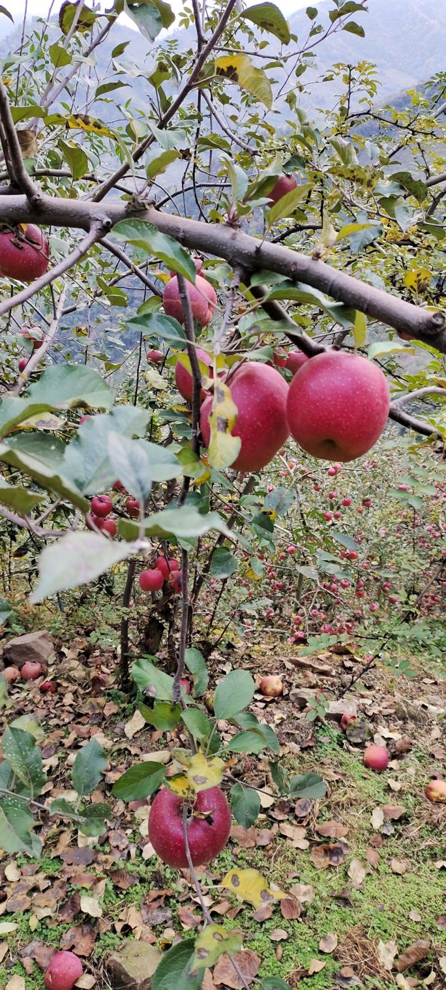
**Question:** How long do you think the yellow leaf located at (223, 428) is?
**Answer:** The real-world length of the yellow leaf located at (223, 428) comes to approximately 6.6 cm.

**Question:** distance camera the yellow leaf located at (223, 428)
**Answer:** The yellow leaf located at (223, 428) sits 49.2 cm from the camera.

